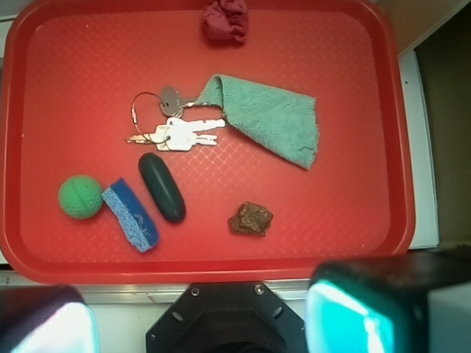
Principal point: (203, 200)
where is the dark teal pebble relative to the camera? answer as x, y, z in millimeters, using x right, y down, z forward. (-37, -12, 271)
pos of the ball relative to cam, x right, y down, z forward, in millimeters (-105, -2, 251)
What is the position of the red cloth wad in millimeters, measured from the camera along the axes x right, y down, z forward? (23, -184, 291)
